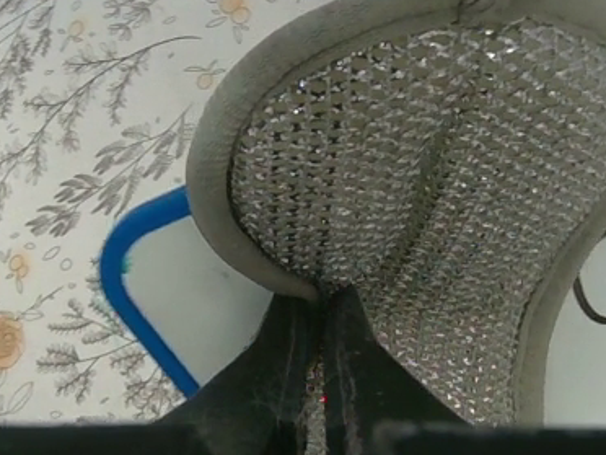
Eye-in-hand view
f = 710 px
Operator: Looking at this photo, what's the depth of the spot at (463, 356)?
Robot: 15.0 cm from the camera.
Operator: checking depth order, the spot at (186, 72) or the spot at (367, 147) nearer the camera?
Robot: The spot at (367, 147) is nearer.
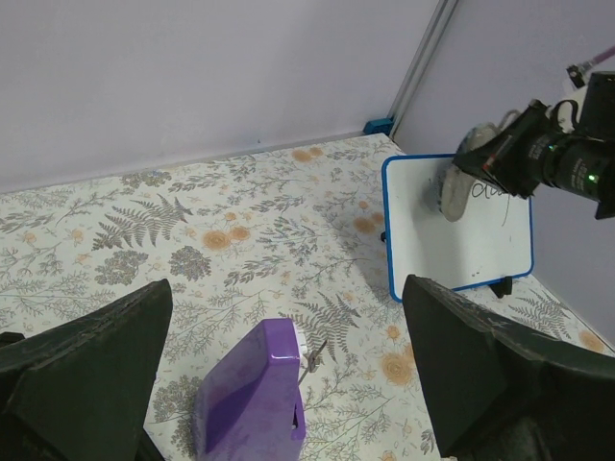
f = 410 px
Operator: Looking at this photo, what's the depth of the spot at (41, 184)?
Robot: 61.1 cm from the camera.
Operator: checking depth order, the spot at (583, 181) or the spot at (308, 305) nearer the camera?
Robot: The spot at (583, 181) is nearer.
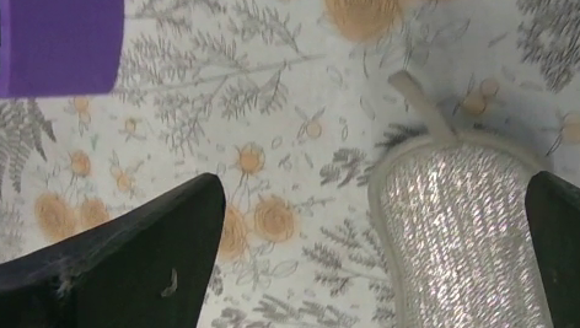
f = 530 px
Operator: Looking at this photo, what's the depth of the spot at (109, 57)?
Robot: 34.0 cm from the camera.
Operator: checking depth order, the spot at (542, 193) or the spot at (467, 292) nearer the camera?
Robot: The spot at (542, 193) is nearer.
